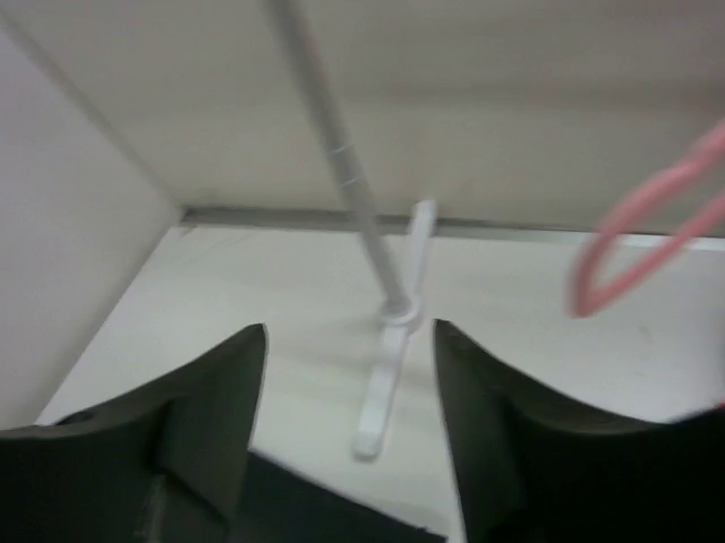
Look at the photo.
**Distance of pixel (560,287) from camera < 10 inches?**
no

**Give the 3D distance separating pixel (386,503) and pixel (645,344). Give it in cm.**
32.6 centimeters

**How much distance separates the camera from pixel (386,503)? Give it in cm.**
46.9 centimeters

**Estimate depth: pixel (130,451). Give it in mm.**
65 millimeters

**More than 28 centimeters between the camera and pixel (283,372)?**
yes

